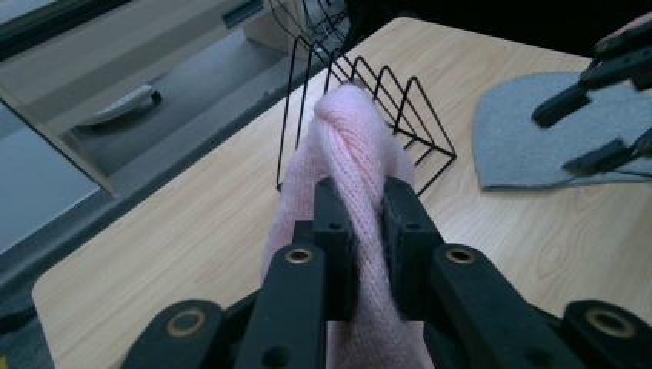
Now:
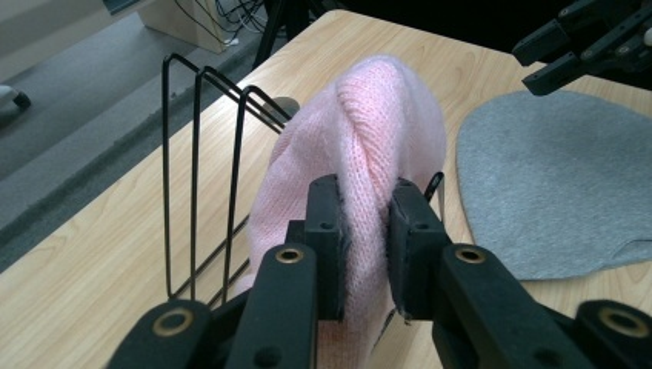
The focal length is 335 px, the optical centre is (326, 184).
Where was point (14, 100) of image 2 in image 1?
[151, 96]
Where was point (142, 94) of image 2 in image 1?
[241, 93]
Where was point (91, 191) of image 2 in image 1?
hidden
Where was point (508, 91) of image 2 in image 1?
[527, 73]
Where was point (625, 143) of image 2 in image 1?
[613, 109]
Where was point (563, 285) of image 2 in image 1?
[534, 194]
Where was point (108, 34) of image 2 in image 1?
[218, 45]
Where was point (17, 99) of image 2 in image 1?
[153, 95]
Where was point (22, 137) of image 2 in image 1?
[155, 124]
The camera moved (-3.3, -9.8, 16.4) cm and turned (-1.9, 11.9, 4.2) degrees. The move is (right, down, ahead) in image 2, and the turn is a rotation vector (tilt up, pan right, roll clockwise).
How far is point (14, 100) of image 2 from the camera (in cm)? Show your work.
Same point in image 1: (151, 96)
Lens distortion: small
Corrected for the turn = (151, 96) rotated by (1.9, -11.9, -4.2) degrees = (40, 88)
Disparity in x = 40 - 14 = 26 px
Pixels from centre = 40 - 326 = -286 px
Depth = (focal length * move right - pixels from centre * move ahead) / disparity = (335 * (-3.3) - (-286) * 16.4) / 26 = (-1105.5 - (-4690.4)) / 26 = 3584.9 / 26 = 137.9 cm
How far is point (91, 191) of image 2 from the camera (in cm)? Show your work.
Same point in image 1: hidden, so can't triangulate
Depth: about 110.3 cm
